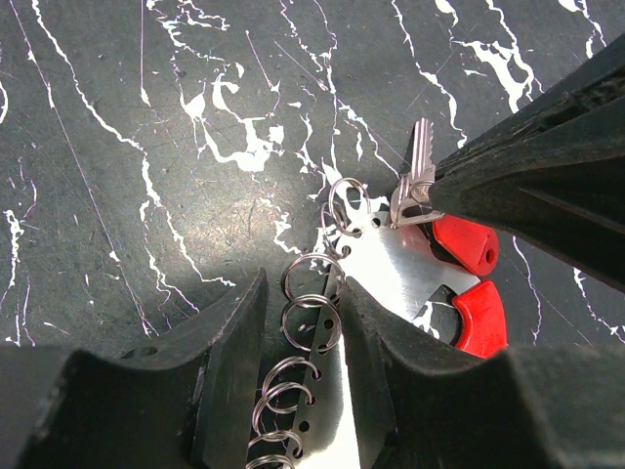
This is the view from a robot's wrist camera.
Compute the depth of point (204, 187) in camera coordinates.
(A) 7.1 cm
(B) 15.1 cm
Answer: B
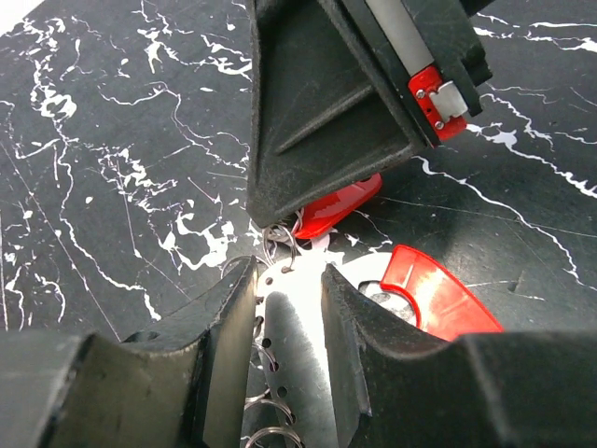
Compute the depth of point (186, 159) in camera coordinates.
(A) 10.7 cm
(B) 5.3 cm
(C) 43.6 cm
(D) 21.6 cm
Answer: D
